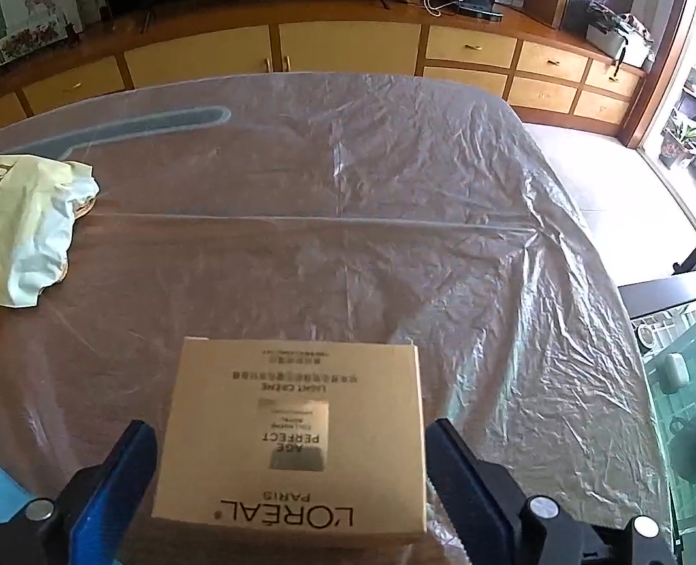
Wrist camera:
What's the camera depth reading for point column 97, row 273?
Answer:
~17.4cm
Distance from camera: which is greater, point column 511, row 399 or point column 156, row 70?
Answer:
Point column 156, row 70
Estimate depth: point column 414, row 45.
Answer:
~142.6cm
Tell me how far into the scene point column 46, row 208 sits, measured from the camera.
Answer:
~15.9cm
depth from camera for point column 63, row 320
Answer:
~15.7cm
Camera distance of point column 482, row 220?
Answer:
~21.1cm
